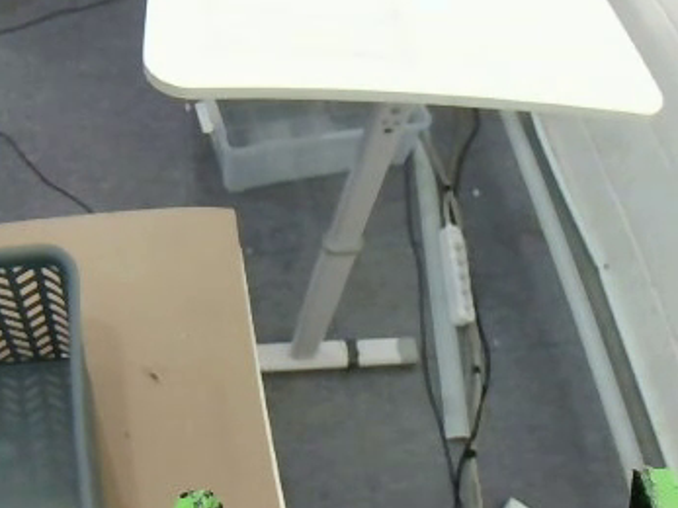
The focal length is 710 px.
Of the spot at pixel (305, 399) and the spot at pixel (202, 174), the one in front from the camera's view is the spot at pixel (305, 399).
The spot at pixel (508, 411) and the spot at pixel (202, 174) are 0.9 m apart.
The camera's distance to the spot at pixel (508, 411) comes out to 1.5 m.
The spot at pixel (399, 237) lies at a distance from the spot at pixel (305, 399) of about 0.5 m.
